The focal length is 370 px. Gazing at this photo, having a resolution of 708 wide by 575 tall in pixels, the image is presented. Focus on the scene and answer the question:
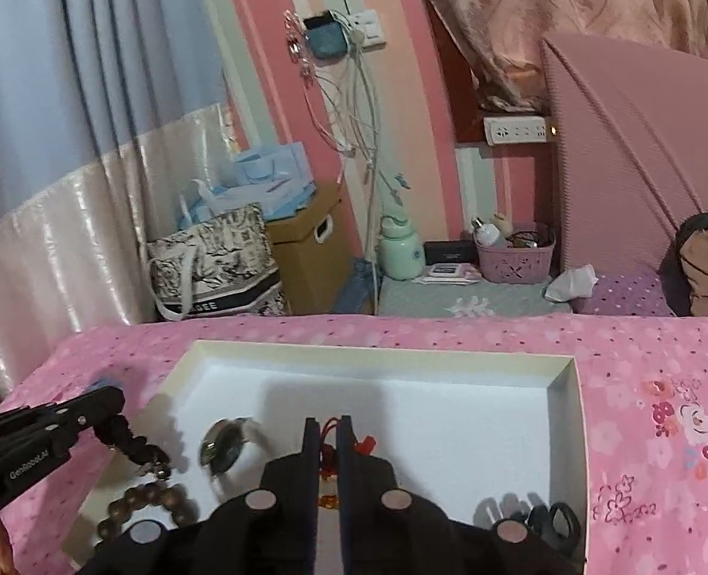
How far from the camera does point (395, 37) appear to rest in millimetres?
710

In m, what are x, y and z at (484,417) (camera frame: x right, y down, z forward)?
(0.093, 0.088, 0.239)

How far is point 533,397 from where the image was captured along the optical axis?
24.1 cm

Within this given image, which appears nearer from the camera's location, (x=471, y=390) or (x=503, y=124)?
(x=471, y=390)

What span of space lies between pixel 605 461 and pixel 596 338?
4.56 inches

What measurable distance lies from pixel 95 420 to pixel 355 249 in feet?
2.998

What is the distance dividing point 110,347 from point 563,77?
93.2 cm

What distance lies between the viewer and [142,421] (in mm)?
264

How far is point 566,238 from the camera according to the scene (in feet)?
2.374

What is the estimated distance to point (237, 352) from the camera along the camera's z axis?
1.068 ft

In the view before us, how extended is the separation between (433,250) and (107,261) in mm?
759

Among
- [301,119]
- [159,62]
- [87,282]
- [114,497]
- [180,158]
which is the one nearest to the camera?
[114,497]

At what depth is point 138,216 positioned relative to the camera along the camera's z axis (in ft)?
2.000

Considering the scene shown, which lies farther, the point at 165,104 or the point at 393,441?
the point at 165,104

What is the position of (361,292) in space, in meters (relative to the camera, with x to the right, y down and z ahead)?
(0.021, 0.013, 0.994)

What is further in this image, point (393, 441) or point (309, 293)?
point (309, 293)

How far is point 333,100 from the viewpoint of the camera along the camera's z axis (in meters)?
0.841

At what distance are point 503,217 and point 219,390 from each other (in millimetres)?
795

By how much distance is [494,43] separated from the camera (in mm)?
653

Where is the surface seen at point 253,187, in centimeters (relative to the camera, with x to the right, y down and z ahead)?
(-24.6, -25.4, 88.9)

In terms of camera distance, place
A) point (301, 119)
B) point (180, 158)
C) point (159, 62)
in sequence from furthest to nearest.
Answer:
1. point (301, 119)
2. point (180, 158)
3. point (159, 62)

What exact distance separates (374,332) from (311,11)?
0.800 meters

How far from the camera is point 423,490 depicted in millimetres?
204
